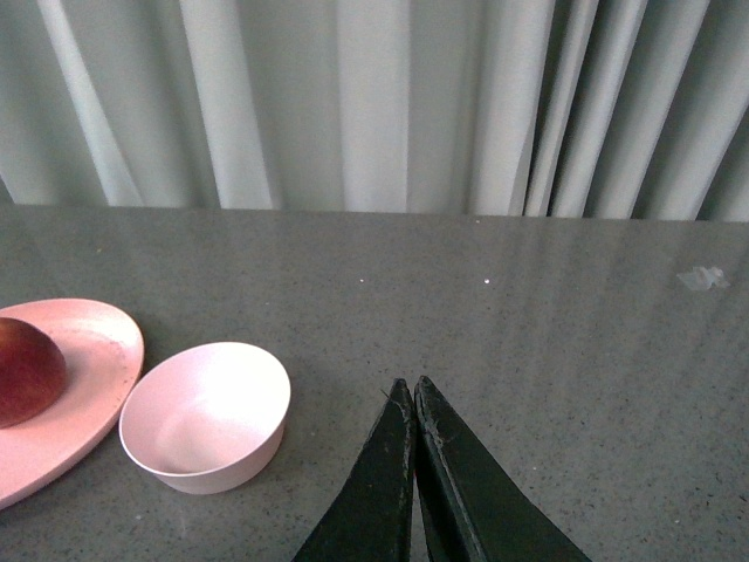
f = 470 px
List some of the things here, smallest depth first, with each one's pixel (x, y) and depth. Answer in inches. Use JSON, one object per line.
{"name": "red apple", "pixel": [33, 374], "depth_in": 14.1}
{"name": "pink bowl", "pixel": [207, 418], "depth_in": 14.7}
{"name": "pink plate", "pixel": [102, 347], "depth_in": 17.2}
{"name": "white curtain", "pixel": [559, 108], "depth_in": 22.1}

